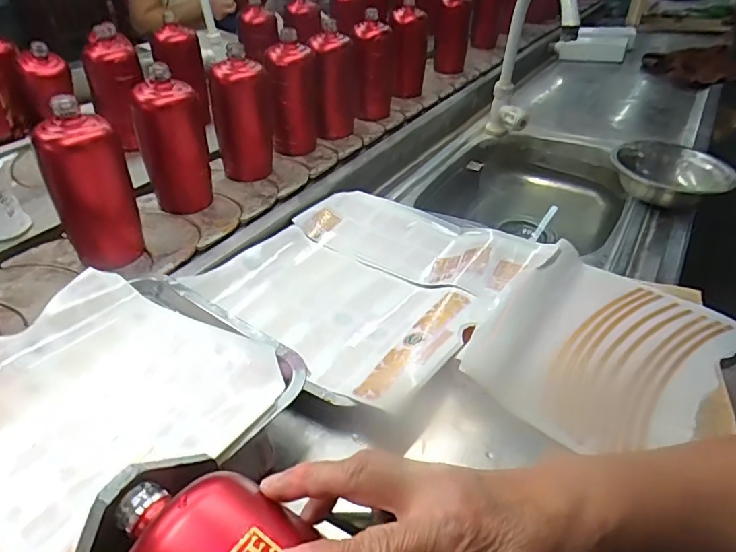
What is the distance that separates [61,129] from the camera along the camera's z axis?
51.6cm

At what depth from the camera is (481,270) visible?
0.581 meters

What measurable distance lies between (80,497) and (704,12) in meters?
1.689

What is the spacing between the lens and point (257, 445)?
1.251ft

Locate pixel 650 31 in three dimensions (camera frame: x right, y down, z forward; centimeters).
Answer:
(76.2, -66.0, 132.9)

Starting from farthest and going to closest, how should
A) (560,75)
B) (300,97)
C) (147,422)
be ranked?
1. (560,75)
2. (300,97)
3. (147,422)

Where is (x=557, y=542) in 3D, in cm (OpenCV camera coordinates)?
(8.9, 12.6, 23.2)

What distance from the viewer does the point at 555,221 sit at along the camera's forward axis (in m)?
0.801

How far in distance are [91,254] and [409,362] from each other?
1.343ft

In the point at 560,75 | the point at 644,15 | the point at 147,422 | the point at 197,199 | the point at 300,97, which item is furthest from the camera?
the point at 560,75

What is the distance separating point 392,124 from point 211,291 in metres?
0.555

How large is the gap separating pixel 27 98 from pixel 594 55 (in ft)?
4.825

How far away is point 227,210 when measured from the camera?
705mm

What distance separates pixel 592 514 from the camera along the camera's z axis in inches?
9.73

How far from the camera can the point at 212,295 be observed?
0.561 metres

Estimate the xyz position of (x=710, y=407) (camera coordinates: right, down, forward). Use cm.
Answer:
(29.7, 11.4, 42.8)

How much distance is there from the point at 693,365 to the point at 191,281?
522mm

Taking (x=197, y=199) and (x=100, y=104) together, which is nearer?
(x=197, y=199)

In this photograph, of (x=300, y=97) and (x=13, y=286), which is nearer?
(x=13, y=286)

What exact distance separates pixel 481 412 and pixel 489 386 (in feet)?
0.087

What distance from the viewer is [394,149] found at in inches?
34.59

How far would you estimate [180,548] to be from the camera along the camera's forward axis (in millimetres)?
228
